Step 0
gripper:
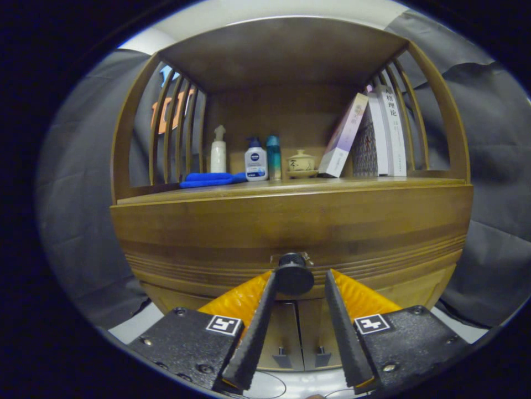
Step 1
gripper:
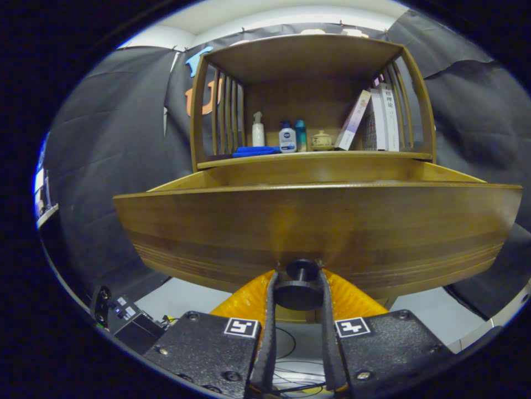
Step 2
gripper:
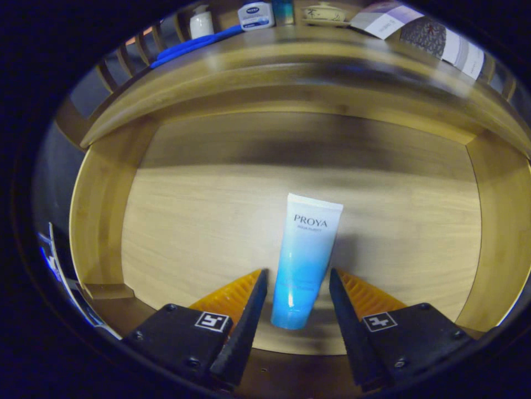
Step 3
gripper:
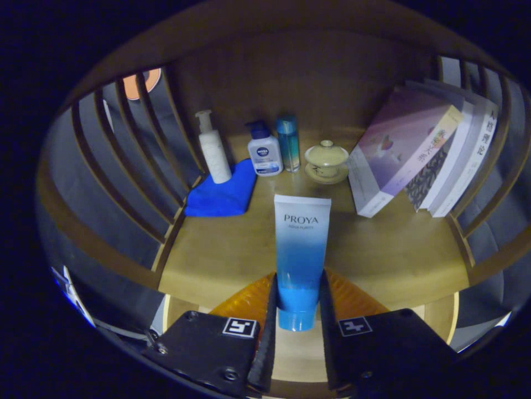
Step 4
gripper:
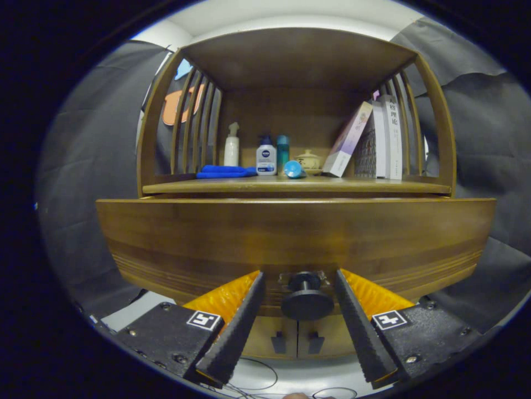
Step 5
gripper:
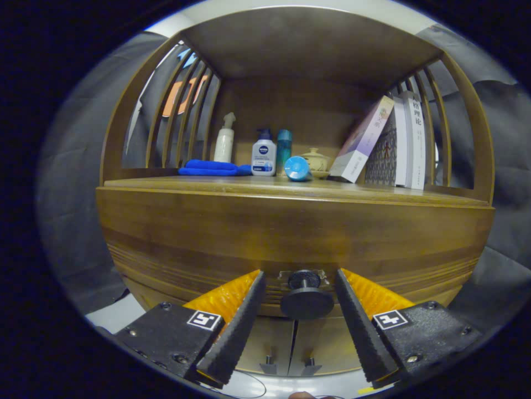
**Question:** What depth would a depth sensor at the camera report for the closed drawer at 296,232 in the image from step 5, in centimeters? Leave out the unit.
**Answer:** 12.4

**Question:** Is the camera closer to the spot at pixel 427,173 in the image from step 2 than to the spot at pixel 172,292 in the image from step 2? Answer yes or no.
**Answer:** yes

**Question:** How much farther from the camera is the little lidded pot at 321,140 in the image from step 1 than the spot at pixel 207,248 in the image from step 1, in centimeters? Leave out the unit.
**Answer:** 37.9

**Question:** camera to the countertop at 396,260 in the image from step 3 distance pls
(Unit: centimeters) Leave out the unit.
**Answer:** 18.5

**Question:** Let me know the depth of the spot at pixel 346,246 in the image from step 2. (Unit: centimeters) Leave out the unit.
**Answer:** 12.8

